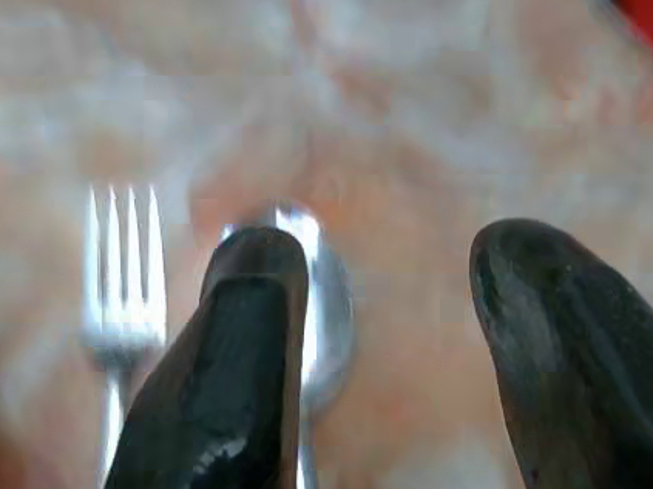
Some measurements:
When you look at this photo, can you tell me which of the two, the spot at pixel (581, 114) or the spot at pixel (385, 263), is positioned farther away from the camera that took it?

spot at pixel (581, 114)

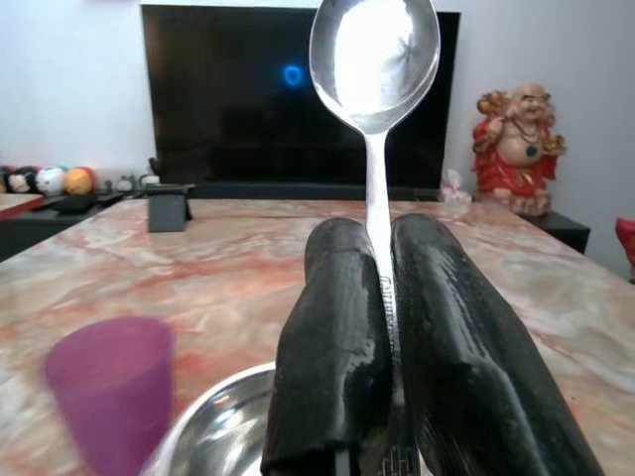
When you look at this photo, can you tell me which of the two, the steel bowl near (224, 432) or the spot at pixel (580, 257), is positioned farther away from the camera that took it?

spot at pixel (580, 257)

